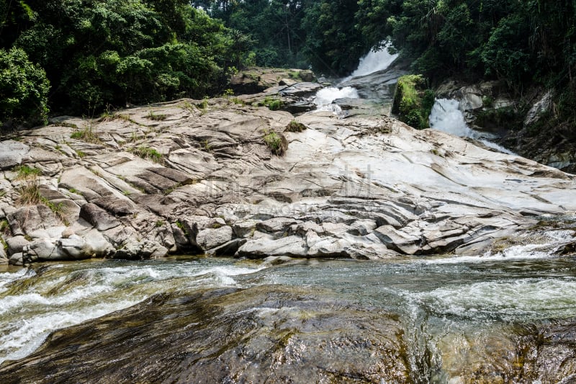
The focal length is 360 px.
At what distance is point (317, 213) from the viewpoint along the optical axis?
10.1 meters

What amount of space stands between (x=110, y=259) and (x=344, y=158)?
29.1 feet

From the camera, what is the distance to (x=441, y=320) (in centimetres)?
347

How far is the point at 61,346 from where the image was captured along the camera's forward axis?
3.86 meters

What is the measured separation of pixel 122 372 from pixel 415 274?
4.76 m

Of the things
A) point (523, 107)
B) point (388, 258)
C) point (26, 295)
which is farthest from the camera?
point (523, 107)

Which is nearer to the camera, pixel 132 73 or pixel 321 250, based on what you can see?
pixel 321 250

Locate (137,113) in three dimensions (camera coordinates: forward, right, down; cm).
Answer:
(1627, -680, -354)

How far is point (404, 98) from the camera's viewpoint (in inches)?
890

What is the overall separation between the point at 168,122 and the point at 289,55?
36603 millimetres

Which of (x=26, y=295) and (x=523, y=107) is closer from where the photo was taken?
(x=26, y=295)

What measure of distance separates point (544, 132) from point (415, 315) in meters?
20.2

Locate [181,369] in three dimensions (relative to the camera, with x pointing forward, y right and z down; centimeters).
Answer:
(274, -81, 134)

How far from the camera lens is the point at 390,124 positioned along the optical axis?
1738 cm

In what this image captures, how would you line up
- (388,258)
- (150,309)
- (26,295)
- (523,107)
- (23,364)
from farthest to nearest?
(523,107) → (388,258) → (26,295) → (150,309) → (23,364)

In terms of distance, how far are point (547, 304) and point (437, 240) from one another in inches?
195

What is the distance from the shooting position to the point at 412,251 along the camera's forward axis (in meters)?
8.48

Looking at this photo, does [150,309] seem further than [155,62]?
No

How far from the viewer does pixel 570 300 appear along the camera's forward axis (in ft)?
12.5

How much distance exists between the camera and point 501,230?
8570mm

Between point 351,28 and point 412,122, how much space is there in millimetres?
19828

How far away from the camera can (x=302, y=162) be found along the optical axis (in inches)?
560

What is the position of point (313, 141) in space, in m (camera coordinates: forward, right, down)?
(16.05, 1.14, -2.24)
